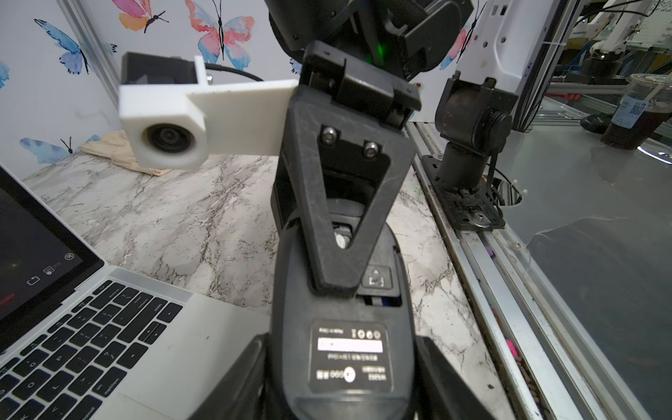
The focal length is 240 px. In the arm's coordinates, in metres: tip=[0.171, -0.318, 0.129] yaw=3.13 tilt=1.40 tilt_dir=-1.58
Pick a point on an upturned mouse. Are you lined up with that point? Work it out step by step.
Upturned mouse: at (349, 345)
Where the gripper would land if it went straight down: (339, 347)
Offset right in the image ≈ 0.003 m
Offset up in the image ≈ -0.013 m
Image right, in the arm's axes = (cos(yaw), sin(yaw)) = (cos(3.13), sin(3.13)) = (-1.000, 0.012)
Image up, in the arm's axes = (-sin(yaw), cos(yaw)) = (-0.012, -1.000)
Move = offset right × image right + offset up × image up = 0.003 × (-1.000, 0.012) + (-0.013) × (-0.012, -1.000) = (-0.003, 0.013) m
Target = tip + move = (0.171, -0.318) + (-0.003, 0.013) = (0.168, -0.305) m
Distance to move = √((-0.003)² + 0.013²) = 0.013 m
Lined up (within 0.02 m)? 0.013 < 0.02, so yes
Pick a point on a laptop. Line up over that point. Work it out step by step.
Laptop: at (203, 338)
Where the gripper would land if it went straight down: (339, 347)
Offset right in the image ≈ -0.120 m
Offset up in the image ≈ 0.059 m
Image right, in the arm's axes = (cos(yaw), sin(yaw)) = (cos(3.13), sin(3.13)) = (-1.000, 0.012)
Image up, in the arm's axes = (-sin(yaw), cos(yaw)) = (-0.012, -1.000)
Move = offset right × image right + offset up × image up = -0.120 × (-1.000, 0.012) + 0.059 × (-0.012, -1.000) = (0.119, -0.060) m
Target = tip + move = (0.171, -0.318) + (0.119, -0.060) = (0.290, -0.378) m
Distance to move = √(0.119² + (-0.060)²) = 0.133 m
Lined up already (within 0.02 m)? 0.133 ≥ 0.02, so no
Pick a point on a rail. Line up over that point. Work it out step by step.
Rail: at (484, 291)
Where the gripper would land if it went straight down: (339, 347)
Offset right in the image ≈ 0.161 m
Offset up in the image ≈ 0.116 m
Image right, in the arm's axes = (cos(yaw), sin(yaw)) = (cos(3.13), sin(3.13)) = (-1.000, 0.012)
Image up, in the arm's axes = (-sin(yaw), cos(yaw)) = (-0.012, -1.000)
Move = offset right × image right + offset up × image up = 0.161 × (-1.000, 0.012) + 0.116 × (-0.012, -1.000) = (-0.162, -0.114) m
Target = tip + move = (0.171, -0.318) + (-0.162, -0.114) = (0.009, -0.432) m
Distance to move = √((-0.162)² + (-0.114)²) = 0.198 m
Lined up already (within 0.02 m)? 0.198 ≥ 0.02, so no
